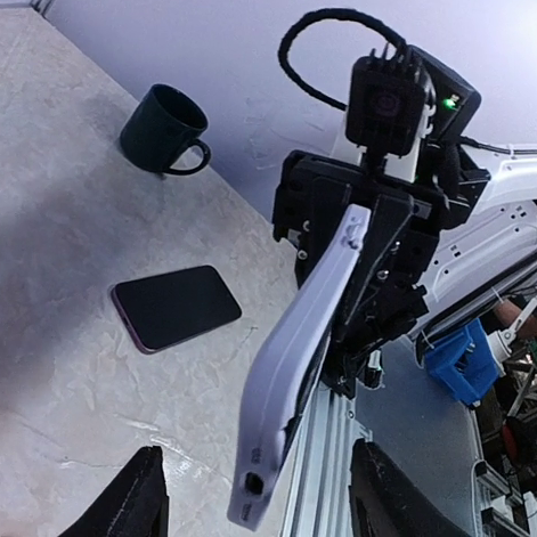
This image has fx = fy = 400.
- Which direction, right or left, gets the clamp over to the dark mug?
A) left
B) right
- A
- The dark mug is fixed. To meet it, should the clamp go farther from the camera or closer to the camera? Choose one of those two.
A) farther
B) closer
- A
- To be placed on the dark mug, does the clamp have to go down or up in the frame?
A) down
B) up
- B
